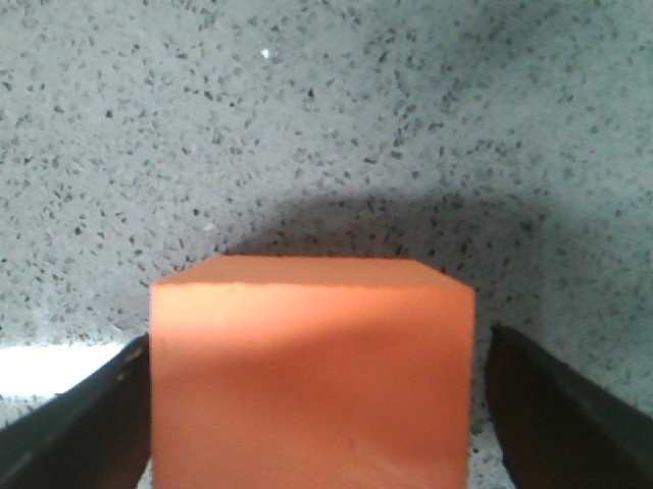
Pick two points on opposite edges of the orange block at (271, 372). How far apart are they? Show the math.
Physical size ≈ 5.8 cm
Endpoints: (152, 372), (470, 372)
Size in pixels = 470 - 152 = 318 px
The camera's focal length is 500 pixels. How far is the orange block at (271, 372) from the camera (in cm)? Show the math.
Distance from the camera = focal length * physical size / size in pixels = 500 * 5.8 / 318 = 9.1 cm
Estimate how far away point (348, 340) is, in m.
0.093
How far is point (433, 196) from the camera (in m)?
0.154
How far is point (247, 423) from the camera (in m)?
0.092
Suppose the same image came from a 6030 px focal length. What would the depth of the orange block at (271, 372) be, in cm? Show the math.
Distance from the camera = focal length * physical size / size in pixels = 6030 * 5.8 / 318 = 110.0 cm
